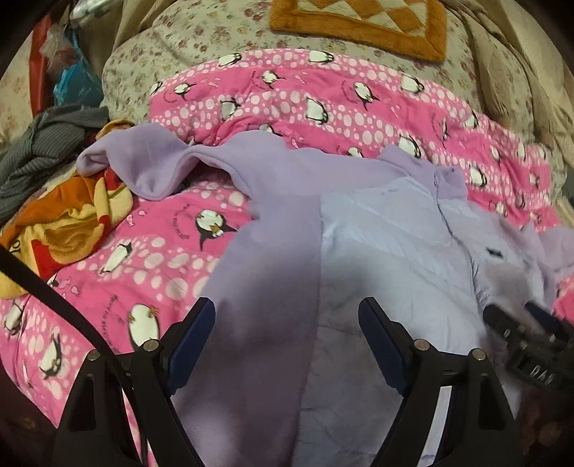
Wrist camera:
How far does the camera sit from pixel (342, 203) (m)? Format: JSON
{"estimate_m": 0.23}
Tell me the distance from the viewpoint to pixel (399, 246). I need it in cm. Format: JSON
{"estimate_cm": 17}
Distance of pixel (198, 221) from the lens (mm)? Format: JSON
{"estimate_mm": 227}
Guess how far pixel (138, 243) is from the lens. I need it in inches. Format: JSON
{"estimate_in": 8}
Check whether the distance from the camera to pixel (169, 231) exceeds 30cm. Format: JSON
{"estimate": false}
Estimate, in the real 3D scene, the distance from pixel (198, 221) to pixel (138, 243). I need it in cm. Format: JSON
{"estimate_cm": 7}
